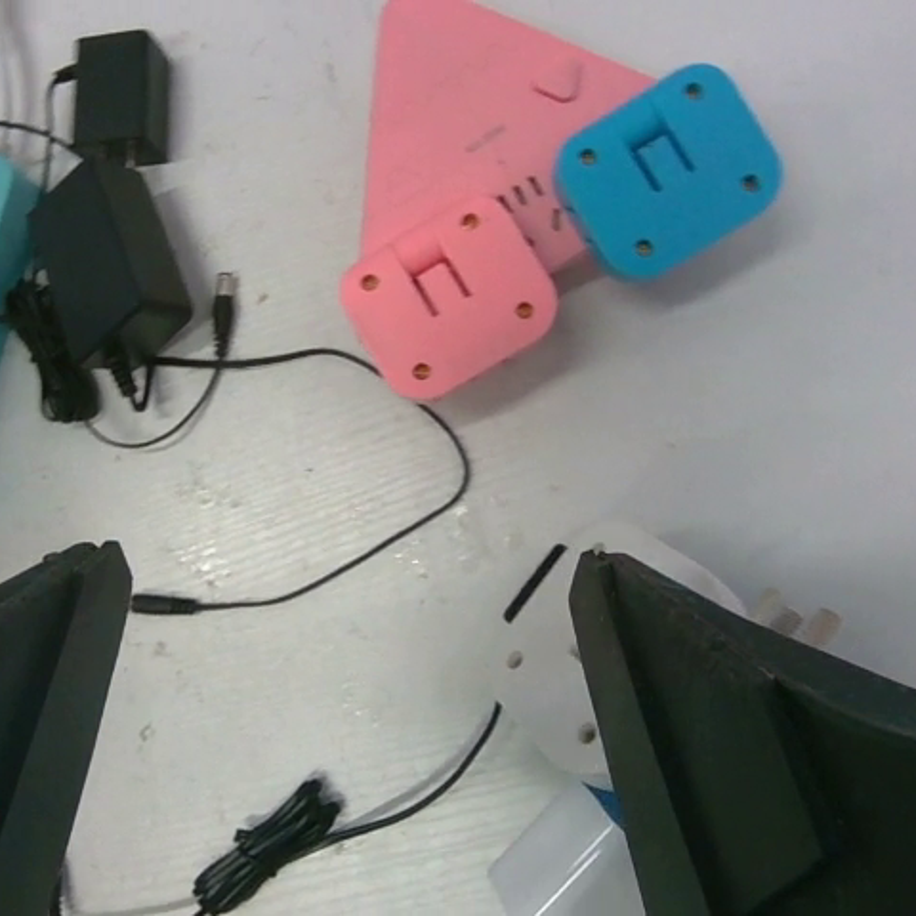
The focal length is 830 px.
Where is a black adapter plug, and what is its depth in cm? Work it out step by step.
Pixel: (123, 67)
Opposite edges: (75, 98), (168, 98)
Span in pixels = 168 - 75 = 93 px
Actual span ≈ 3.9 cm
Distance = focal length * actual span / span in pixels = 830 * 3.9 / 93 = 34.8 cm
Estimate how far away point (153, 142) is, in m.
0.35
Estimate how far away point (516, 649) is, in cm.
24.9
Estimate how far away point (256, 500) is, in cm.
33.8
